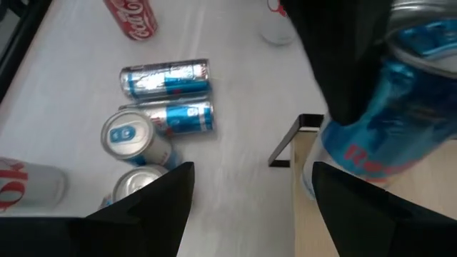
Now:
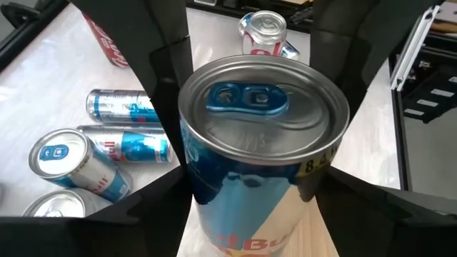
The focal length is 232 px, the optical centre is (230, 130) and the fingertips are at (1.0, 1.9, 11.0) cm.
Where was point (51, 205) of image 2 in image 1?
[133, 182]
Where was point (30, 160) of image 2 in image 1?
[103, 145]
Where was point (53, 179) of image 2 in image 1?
[128, 159]
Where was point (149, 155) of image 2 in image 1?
[194, 125]
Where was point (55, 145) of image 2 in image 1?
[121, 127]
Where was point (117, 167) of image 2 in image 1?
[169, 140]
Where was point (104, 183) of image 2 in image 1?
[165, 156]
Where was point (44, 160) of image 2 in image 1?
[116, 142]
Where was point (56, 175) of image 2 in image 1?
[132, 154]
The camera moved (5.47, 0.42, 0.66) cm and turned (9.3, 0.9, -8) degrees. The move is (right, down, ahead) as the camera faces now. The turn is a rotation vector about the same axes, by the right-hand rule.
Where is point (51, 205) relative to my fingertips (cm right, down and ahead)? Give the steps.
Same point in image 1: (133, 182)
Lens distortion: small
Corrected for the turn = (133, 182) rotated by (-9.3, -0.9, 8) degrees = (115, 208)
Shift in x = 115 - 51 = 64 px
Pixels from centre = 115 - 230 = -115 px
Depth = (focal length * move right - pixels from centre * move ahead) / shift = (232 * 5.47 - (-115) * 0.66) / 64 = (1269.04 - (-75.9)) / 64 = 1344.94 / 64 = 21.0 cm
Right of the camera ~ -16.5 cm
Down from the camera ~ 6.9 cm
From the fingertips = (right, down, depth) - fingertips = (-16.5, 6.9, 21.0) - (1.0, 1.9, 11.0) = (-17.5, 5.0, 10.0) cm
Between the fingers? no
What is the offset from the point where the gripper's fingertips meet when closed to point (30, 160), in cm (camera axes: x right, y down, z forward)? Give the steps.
Same point in image 1: (103, 145)
Lens distortion: small
Corrected for the turn = (103, 145) rotated by (-9.3, -0.9, 8) degrees = (92, 165)
Shift in x = 92 - 30 = 62 px
Pixels from centre = 92 - 230 = -138 px
Depth = (focal length * move right - pixels from centre * move ahead) / shift = (232 * 5.47 - (-138) * 0.66) / 62 = (1269.04 - (-91.08)) / 62 = 1360.12 / 62 = 21.9 cm
Right of the camera ~ -19.2 cm
Down from the camera ~ 2.9 cm
From the fingertips = (right, down, depth) - fingertips = (-19.2, 2.9, 21.9) - (1.0, 1.9, 11.0) = (-20.2, 1.0, 10.9) cm
Between the fingers? no
